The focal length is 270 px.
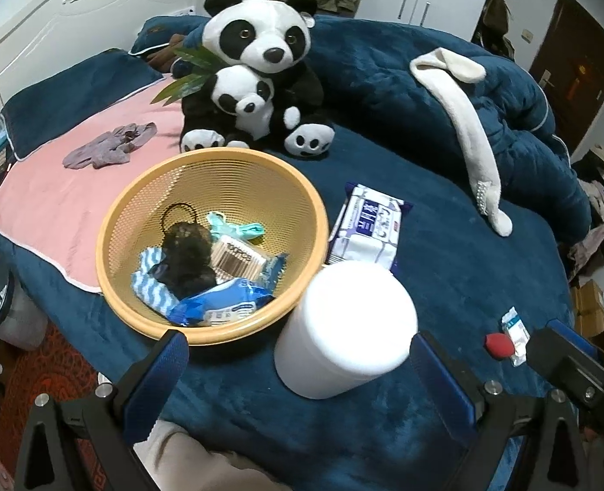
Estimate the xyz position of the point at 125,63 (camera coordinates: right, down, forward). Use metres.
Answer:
(-0.661, -0.696, 0.665)

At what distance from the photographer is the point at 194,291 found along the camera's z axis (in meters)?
0.274

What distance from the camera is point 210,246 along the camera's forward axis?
303mm

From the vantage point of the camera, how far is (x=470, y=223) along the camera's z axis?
0.504 m

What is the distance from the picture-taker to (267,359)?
0.285m

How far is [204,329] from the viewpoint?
207 mm

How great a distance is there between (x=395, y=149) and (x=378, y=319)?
56.4 centimetres

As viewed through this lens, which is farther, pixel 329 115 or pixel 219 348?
pixel 329 115

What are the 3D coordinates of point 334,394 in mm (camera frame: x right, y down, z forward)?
(33, 150, 239)

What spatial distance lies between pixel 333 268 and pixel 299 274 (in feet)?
0.175

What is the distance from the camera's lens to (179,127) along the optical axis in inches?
22.22

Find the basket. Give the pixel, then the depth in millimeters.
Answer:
(138, 210), 314 millimeters

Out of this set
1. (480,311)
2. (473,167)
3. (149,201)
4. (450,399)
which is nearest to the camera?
(450,399)

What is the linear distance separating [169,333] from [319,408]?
233 mm

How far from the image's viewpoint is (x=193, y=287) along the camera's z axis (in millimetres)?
274

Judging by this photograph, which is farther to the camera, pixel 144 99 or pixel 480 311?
pixel 144 99

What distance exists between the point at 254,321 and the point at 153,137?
0.551 m

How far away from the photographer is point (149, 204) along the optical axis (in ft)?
1.084
